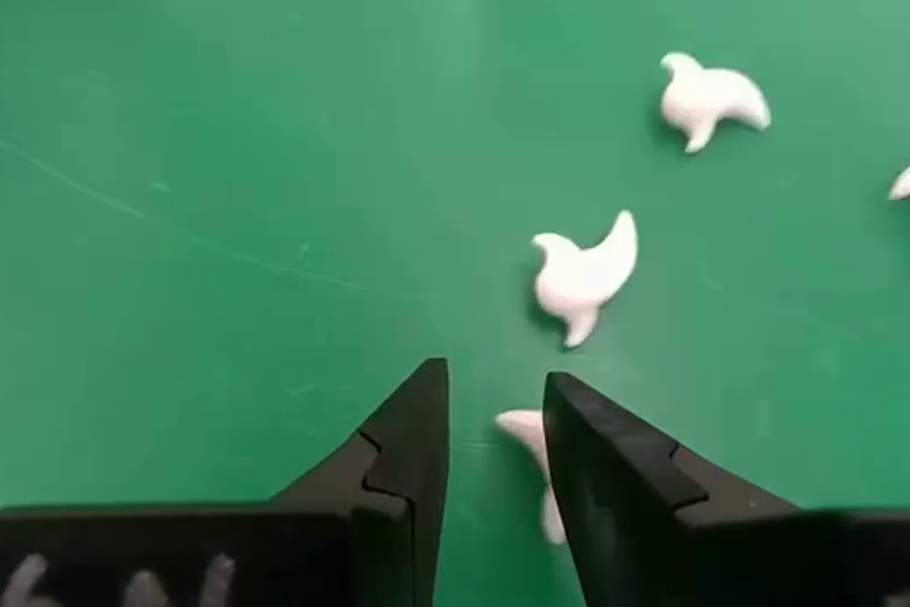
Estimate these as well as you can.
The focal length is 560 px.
State whether the small white trinket at [712, 95] appears left or right of the gripper.

Right

From the wrist camera's point of view, how high or low is the small white trinket at [712, 95] relative to the gripper's aim, in m? A rough figure will do.

Up 0.05 meters

How far off is the small white trinket at [712, 95] from whoever took this picture, in m? A rough figure will do.

~0.15 meters

